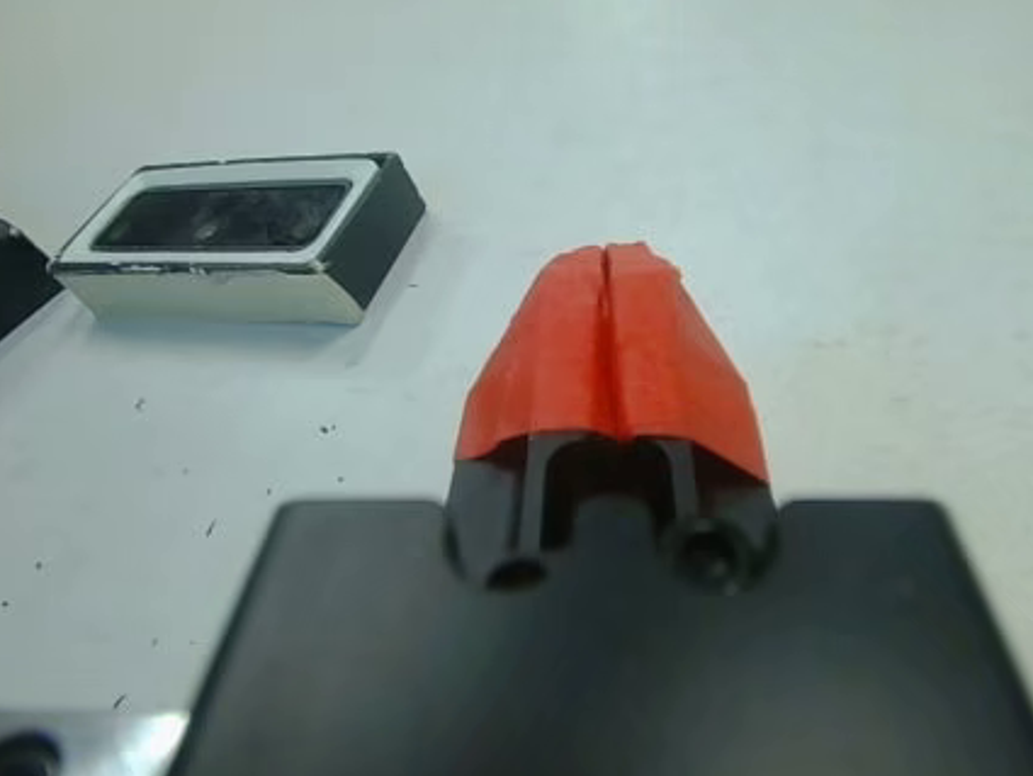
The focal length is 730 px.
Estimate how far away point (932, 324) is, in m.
0.155
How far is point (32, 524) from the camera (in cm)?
17.9
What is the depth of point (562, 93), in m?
0.255
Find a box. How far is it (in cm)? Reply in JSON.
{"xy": [246, 237], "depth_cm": 20.1}
